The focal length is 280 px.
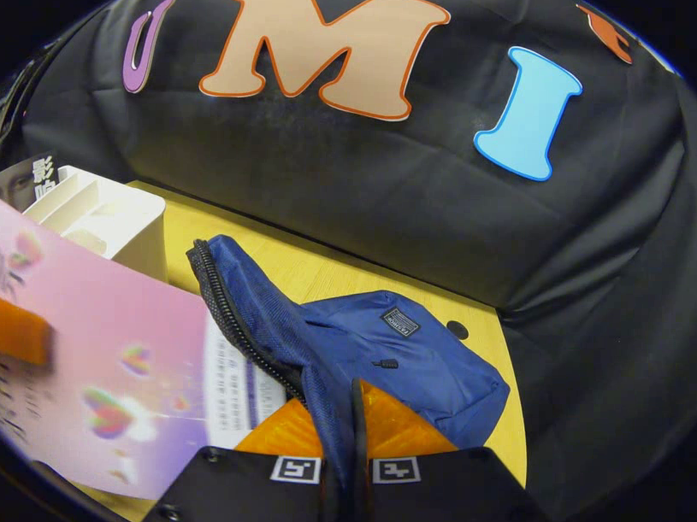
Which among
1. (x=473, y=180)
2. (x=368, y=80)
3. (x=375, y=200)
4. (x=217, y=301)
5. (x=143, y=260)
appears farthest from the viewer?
(x=375, y=200)

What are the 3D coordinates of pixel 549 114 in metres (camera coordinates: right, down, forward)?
(0.356, -0.301, 0.322)

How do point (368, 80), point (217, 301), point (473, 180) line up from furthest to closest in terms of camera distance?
point (473, 180)
point (368, 80)
point (217, 301)

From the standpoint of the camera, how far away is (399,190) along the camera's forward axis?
482 mm

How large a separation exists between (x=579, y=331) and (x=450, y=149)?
2.136ft

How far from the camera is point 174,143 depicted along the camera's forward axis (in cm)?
48.1

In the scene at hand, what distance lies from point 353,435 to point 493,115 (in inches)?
20.05

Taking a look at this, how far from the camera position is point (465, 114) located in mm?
369

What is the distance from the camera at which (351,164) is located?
46.8 cm

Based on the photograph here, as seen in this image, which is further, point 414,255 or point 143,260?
point 414,255

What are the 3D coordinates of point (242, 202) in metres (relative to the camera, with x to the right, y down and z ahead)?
(-0.236, -0.151, 0.569)

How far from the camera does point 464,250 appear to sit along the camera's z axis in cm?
52.8

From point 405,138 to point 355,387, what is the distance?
436 millimetres

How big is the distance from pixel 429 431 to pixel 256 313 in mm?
103

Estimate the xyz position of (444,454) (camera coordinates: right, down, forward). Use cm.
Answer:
(3.0, 6.9, 6.2)

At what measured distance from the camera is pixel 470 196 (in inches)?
17.99

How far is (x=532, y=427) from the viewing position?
0.566 metres

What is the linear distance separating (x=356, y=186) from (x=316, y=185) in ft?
0.257

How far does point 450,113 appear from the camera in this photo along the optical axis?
14.70 inches

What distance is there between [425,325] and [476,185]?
30.0 centimetres

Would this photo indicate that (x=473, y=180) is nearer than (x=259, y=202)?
Yes

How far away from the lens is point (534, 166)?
1.277ft
